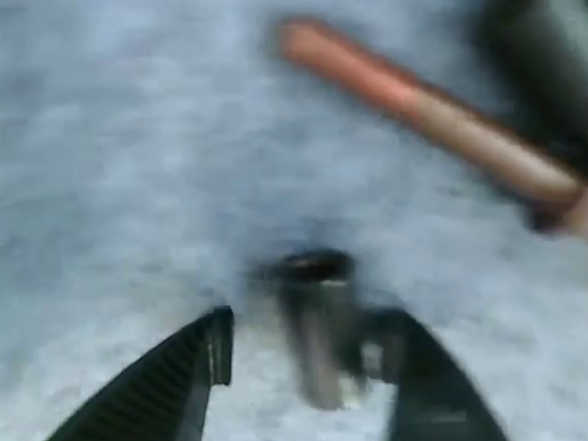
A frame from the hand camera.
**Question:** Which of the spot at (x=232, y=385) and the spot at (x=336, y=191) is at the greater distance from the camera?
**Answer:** the spot at (x=232, y=385)

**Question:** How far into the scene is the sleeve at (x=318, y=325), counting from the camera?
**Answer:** 11 cm

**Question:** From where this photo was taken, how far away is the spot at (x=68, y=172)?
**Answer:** 10 cm

